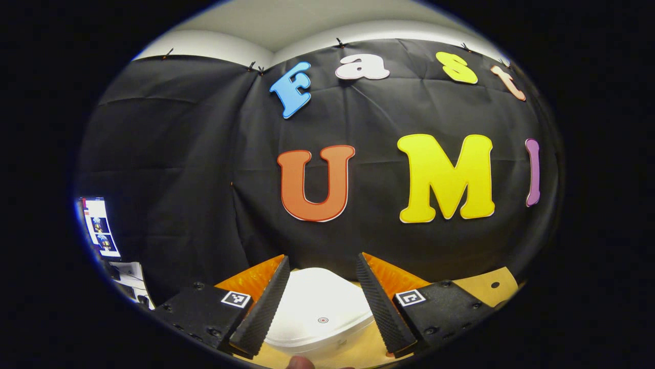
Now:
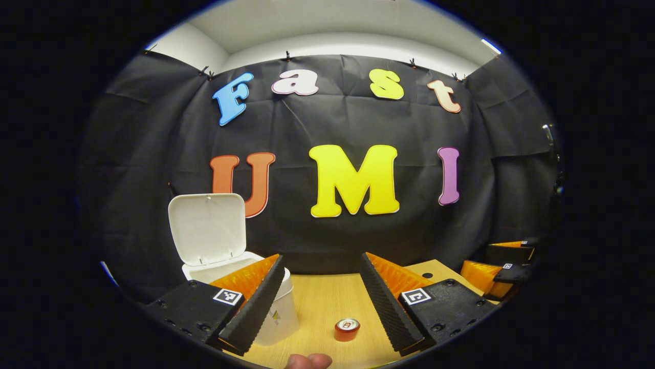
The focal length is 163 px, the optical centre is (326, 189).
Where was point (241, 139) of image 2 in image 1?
[312, 132]
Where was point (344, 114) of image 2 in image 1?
[428, 99]
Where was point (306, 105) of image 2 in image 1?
[382, 89]
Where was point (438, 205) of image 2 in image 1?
[525, 206]
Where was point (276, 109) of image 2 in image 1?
[346, 96]
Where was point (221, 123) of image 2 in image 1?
[285, 116]
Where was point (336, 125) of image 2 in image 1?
[423, 111]
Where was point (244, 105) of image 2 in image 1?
[309, 95]
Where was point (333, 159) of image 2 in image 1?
[427, 151]
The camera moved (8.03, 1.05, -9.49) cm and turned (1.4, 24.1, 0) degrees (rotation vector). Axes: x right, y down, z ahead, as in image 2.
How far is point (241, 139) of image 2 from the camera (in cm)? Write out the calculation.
In image 1: (312, 132)
Lens distortion: too large to triangulate
Depth by eye: about 61.3 cm
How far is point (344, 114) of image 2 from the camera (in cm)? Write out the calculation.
In image 1: (428, 99)
Lens distortion: too large to triangulate
Depth by eye: about 61.9 cm
